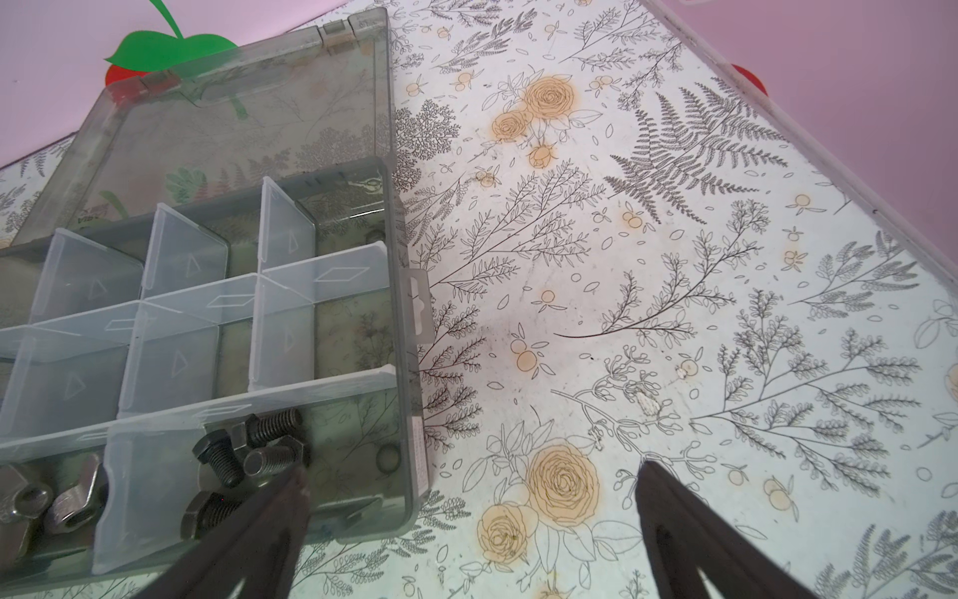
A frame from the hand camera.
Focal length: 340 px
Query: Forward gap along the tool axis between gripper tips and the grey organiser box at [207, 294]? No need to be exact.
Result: 0.12 metres
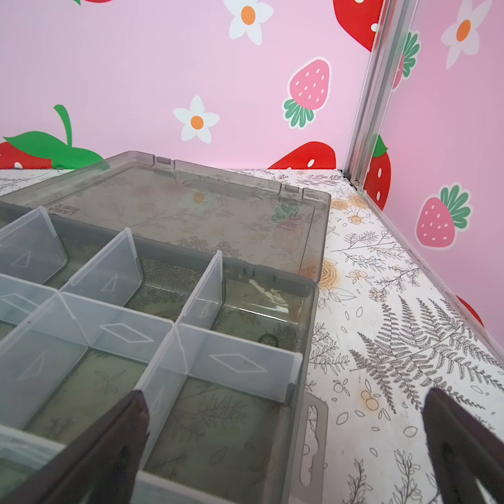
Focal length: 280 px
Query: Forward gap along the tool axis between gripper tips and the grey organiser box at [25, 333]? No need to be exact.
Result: 0.05 metres
